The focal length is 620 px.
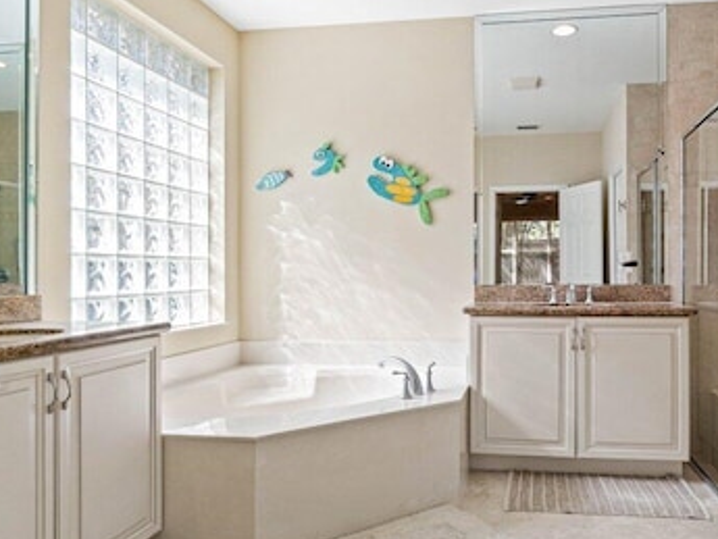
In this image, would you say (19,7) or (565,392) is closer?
(19,7)

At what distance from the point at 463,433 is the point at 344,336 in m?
1.11

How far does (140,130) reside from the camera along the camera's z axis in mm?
3312

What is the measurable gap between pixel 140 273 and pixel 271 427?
1.34 meters

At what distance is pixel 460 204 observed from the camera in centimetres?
363

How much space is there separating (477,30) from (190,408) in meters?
2.59

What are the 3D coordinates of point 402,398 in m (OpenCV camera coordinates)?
(0.21, 0.59, 2.79)

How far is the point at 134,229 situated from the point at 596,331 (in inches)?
92.2

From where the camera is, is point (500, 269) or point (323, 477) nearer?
point (323, 477)

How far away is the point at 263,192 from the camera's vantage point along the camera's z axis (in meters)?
4.01

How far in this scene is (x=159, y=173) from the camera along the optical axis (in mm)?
3465

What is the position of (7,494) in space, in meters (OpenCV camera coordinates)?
(-0.85, 0.56, 1.71)

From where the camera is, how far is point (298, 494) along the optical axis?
234 cm

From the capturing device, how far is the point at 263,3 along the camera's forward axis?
11.8 ft

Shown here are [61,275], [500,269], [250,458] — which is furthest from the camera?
[500,269]

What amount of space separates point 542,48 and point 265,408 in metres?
2.53

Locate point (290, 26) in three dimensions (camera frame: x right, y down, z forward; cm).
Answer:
(-39, -149, 391)

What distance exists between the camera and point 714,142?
8.63ft

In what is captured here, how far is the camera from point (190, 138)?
12.3ft

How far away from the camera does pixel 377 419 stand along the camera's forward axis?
2.51m

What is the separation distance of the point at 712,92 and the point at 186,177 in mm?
3000

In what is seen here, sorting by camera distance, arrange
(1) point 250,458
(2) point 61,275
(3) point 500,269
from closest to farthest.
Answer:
(1) point 250,458, (2) point 61,275, (3) point 500,269

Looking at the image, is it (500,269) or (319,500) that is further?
(500,269)
